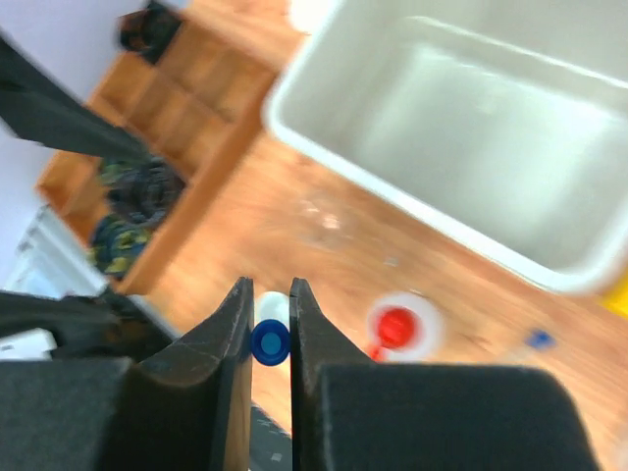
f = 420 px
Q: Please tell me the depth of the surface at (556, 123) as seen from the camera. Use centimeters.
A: 42.4cm.
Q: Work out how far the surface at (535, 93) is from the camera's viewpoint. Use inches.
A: 17.1in.
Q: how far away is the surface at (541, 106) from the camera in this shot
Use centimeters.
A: 43.2cm.
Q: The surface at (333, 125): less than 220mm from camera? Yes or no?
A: No.
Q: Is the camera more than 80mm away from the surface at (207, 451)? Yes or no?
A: No.
